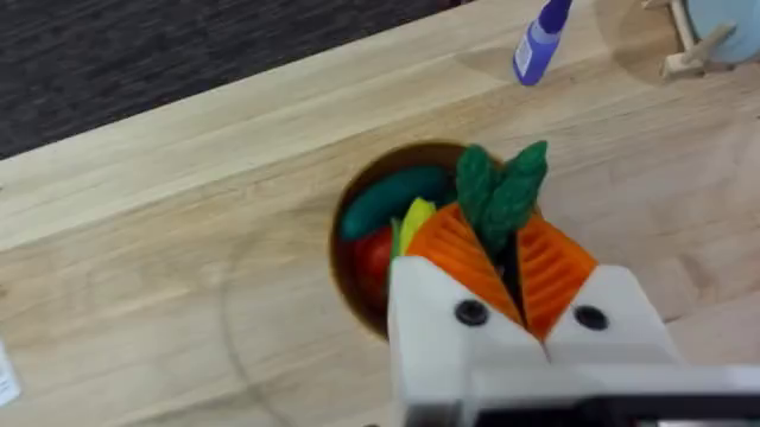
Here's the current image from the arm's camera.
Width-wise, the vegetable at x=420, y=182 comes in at 2.8 cm.
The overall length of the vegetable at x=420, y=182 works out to 8.8 cm.
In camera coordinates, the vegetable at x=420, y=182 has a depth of 31.7 cm.
